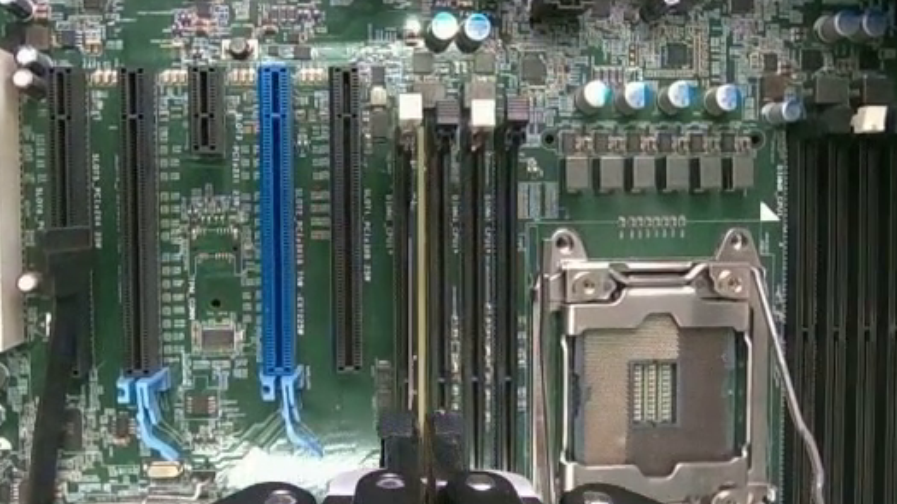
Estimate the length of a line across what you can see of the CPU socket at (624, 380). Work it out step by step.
True span ≈ 7.3 cm
Edges: (543, 382), (768, 377)
Span in pixels = √((768 - 543)² + (382 - 377)²) = 225 px
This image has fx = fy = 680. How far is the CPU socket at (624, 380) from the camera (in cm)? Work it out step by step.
Distance from the camera = focal length × true span / span in pixels = 680 × 7.3 / 225 = 22.1 cm
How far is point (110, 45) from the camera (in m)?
0.201
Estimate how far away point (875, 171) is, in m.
0.211
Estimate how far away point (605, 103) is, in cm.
20.7
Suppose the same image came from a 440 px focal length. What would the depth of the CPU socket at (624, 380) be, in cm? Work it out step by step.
Distance from the camera = focal length × true span / span in pixels = 440 × 7.3 / 225 = 14.3 cm
